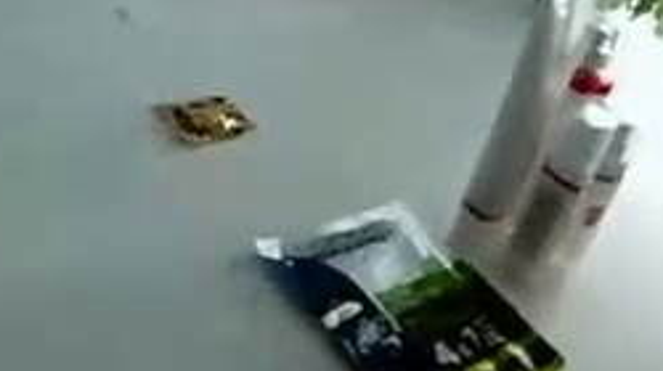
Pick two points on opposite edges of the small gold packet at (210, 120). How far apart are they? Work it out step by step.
Real size ~ 6.5 cm
Endpoints: (168, 127), (247, 114)
Size in pixels = sqrt((247 - 168)**2 + (127 - 114)**2) = 80 px
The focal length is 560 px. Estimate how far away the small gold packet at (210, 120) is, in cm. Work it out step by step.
Depth = focal length * real size / size in pixels = 560 * 6.5 / 80 = 45.5 cm
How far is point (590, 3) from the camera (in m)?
0.28
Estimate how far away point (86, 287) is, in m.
0.28
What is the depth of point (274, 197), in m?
0.37
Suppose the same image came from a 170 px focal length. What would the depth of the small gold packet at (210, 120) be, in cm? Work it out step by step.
Depth = focal length * real size / size in pixels = 170 * 6.5 / 80 = 13.8 cm
